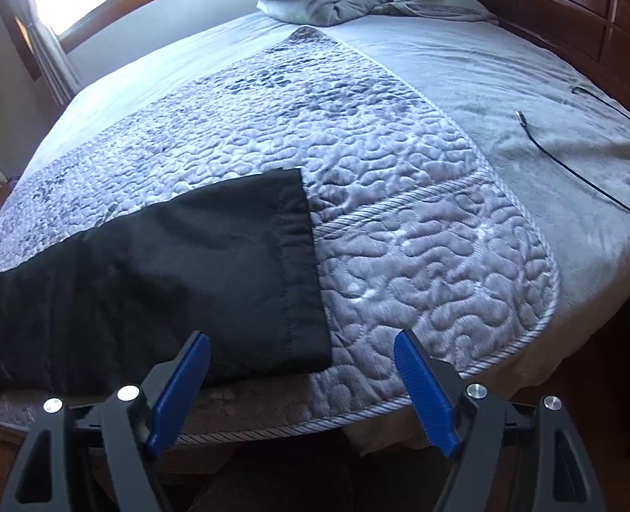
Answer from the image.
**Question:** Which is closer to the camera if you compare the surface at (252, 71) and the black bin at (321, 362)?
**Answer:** There isn't a black bin in this view.

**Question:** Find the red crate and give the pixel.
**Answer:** No red crate in view, so I can't say.

**Question:** More than 90cm between the camera and the bed at (467, 55)? (Y/N)
**Answer:** N

**Question:** The quilted grey bedspread at (397, 197) — depth? No need to be exact.
**Answer:** about 27cm

**Question:** Say the depth of the surface at (314, 23). No need to be exact.
**Answer:** about 71cm

